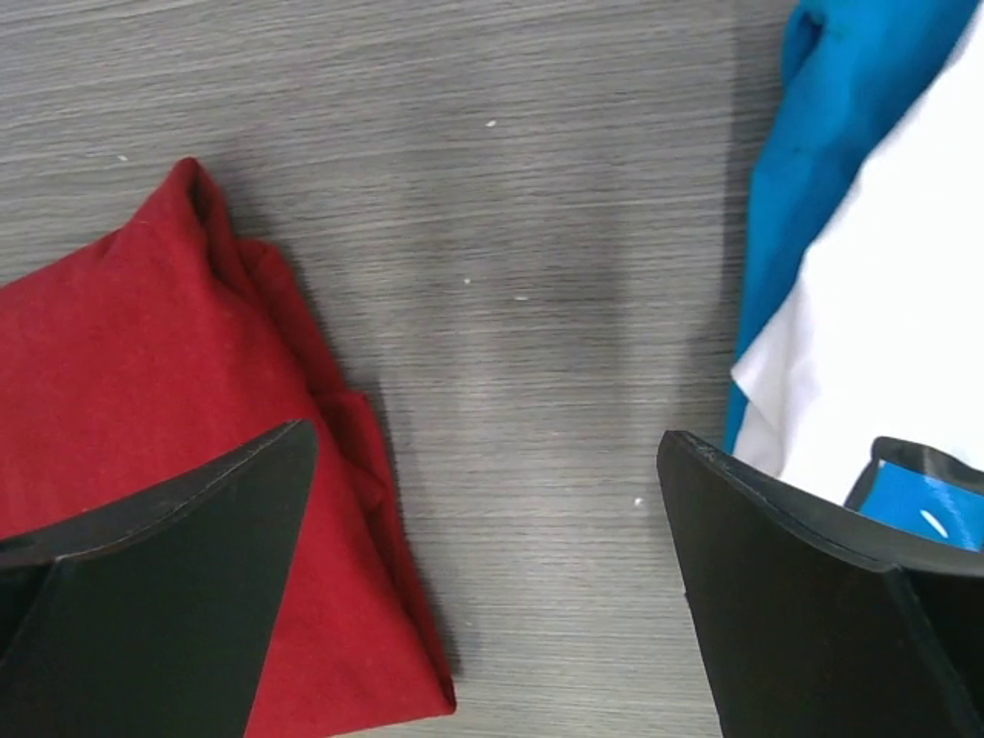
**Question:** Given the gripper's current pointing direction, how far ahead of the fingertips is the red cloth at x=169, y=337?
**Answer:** 0.061 metres.

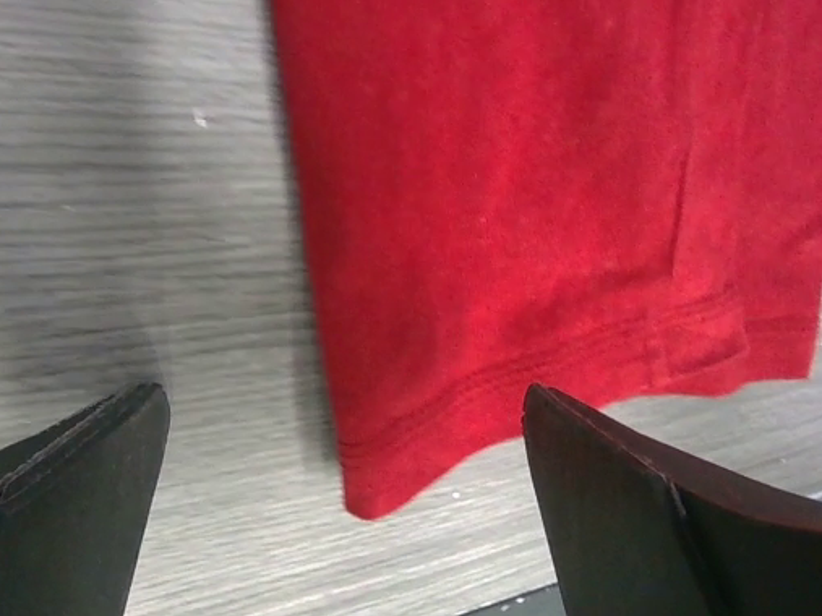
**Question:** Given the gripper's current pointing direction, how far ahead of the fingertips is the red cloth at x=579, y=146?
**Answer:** 0.066 metres.

